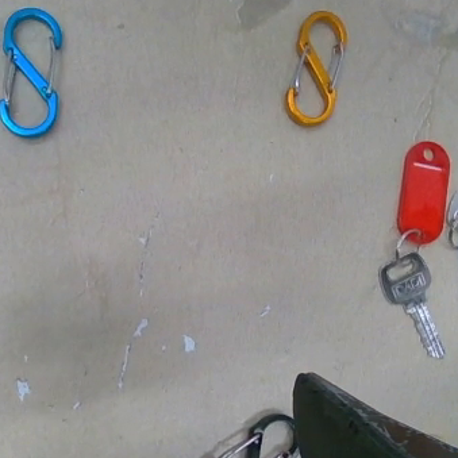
> From the middle of the image, which direction, right or left, should a sideways sweep go so that it meets the bare silver key at (x=404, y=278) on its way to the border?
(A) right
(B) left
A
> Say someone nudges the bare silver key at (x=404, y=278) straight toward the middle of the picture. Would it slide left or right?
(A) left
(B) right
A
